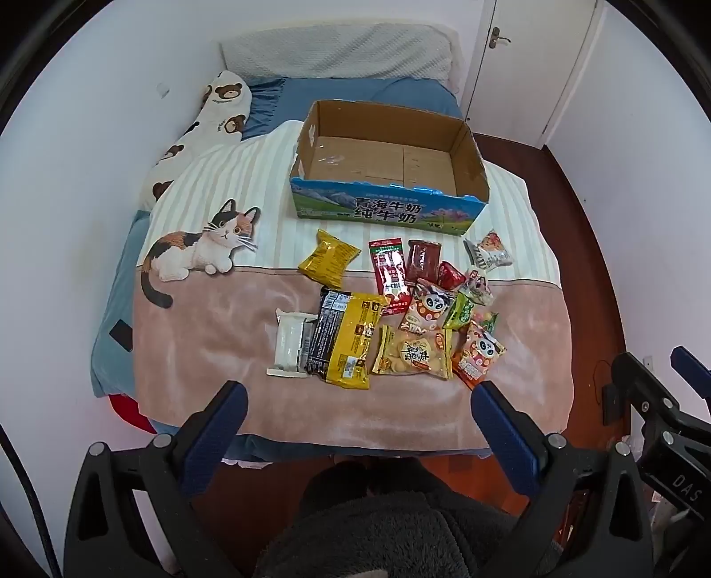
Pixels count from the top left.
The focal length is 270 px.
With the camera looking straight north, which compass direction, east or west, leads from the orange panda packet located at <480, 352> toward the yellow packet located at <324, 266>?
west

In image pixel coordinates, with x growing rightward, does the yellow packet located at <324, 266> have a larger x value than the orange panda packet located at <480, 352>?
no

